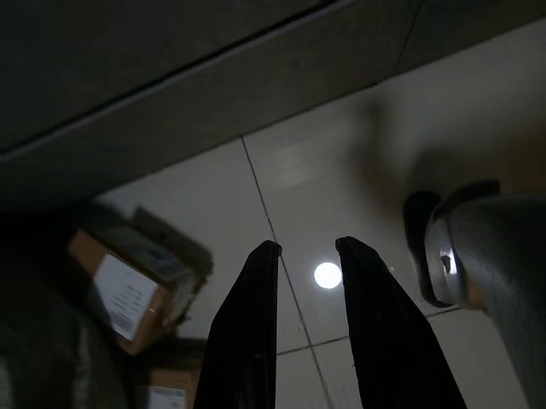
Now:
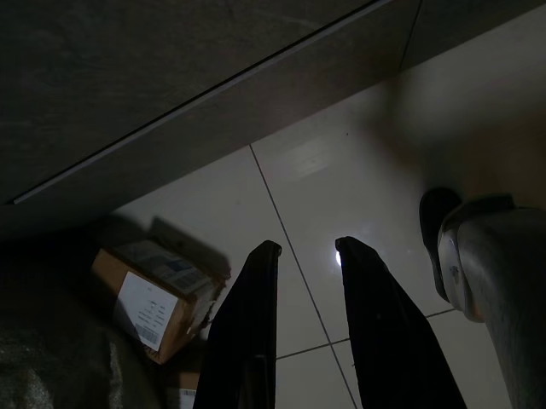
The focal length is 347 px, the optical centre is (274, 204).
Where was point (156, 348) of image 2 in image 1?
[129, 338]
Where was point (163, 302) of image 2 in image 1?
[141, 287]
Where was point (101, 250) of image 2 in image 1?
[79, 230]
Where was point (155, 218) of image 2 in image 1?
[138, 208]
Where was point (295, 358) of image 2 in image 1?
hidden
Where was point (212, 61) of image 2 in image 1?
[220, 18]
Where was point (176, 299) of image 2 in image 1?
[155, 285]
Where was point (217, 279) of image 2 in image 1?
[198, 273]
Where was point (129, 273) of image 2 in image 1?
[107, 255]
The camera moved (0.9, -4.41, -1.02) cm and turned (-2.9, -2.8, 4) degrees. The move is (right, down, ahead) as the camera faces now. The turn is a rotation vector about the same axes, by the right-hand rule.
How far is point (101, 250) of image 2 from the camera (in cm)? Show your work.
Match in image 1: (79, 230)
Lens distortion: small
With the camera's turn undone = (79, 230) rotated by (2.9, 2.8, -4) degrees = (103, 225)
Disparity in y = 225 − 250 = -25 px
Pixels from centre = 225 − 204 = 21 px
Depth = (focal length × move down − pixels from centre × move ahead) ÷ disparity = (347 × (-4.41) − 21 × (-1.02)) ÷ (-25) = (-1530.27 − (-21.42)) ÷ (-25) = -1508.85 ÷ (-25) = 60.4 cm
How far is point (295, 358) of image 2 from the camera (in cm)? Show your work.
Match in image 1: hidden, so can't triangulate
Depth ≈ 71.0 cm
